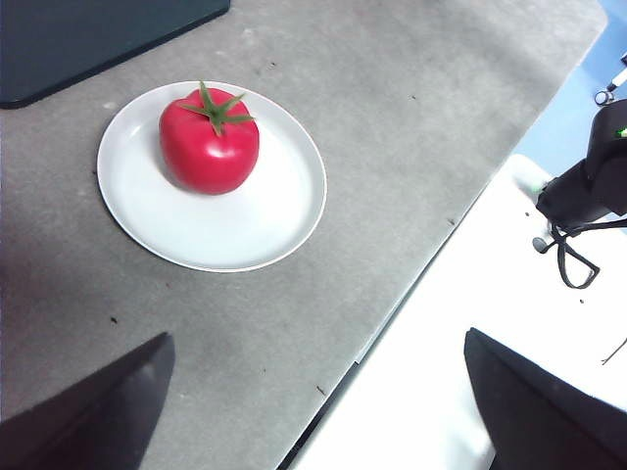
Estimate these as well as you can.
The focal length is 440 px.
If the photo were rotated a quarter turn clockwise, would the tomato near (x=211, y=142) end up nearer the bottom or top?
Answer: top
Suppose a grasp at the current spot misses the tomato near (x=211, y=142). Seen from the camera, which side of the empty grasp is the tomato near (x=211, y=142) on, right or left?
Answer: left
